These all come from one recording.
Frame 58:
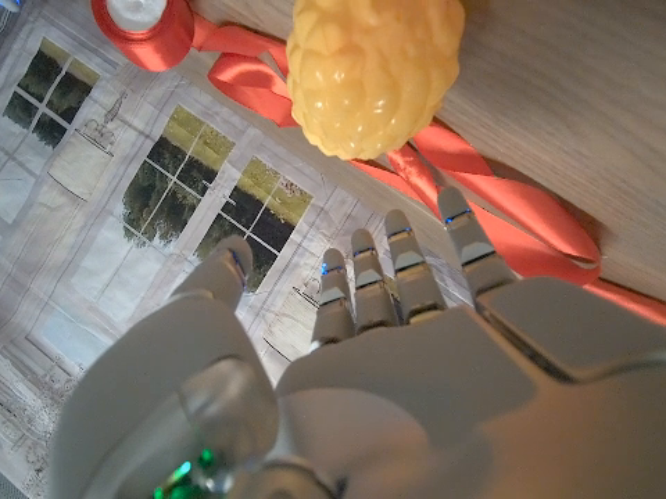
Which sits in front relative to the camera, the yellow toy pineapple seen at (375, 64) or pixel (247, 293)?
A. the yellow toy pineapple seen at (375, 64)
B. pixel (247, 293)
A.
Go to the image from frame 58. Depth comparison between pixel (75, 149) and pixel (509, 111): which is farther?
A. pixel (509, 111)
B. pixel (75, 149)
B.
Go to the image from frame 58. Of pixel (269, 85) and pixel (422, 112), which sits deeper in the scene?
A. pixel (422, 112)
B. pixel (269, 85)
B.
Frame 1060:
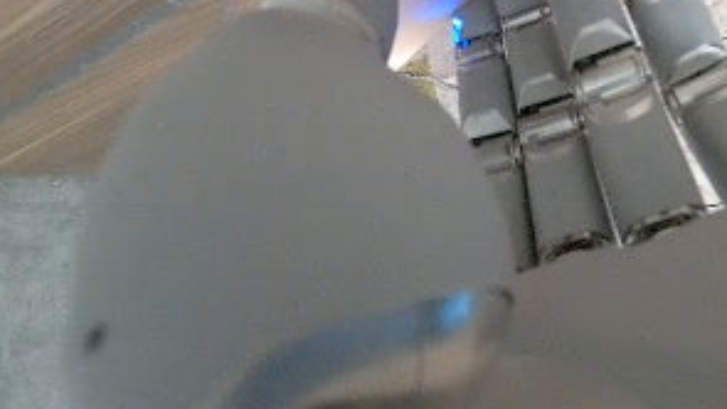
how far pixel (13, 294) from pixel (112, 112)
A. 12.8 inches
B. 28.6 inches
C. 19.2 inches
A.
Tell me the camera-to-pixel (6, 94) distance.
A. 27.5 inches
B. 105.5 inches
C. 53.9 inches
A.
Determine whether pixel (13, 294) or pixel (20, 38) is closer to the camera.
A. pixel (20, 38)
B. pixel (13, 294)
A.
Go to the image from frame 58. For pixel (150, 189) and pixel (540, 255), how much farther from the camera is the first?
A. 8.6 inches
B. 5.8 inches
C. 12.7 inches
C.
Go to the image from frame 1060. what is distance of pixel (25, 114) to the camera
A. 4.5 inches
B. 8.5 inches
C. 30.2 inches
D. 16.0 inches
C.
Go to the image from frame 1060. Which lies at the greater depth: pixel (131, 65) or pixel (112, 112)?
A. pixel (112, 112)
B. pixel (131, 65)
A.
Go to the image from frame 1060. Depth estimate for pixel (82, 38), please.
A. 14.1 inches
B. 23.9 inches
B.
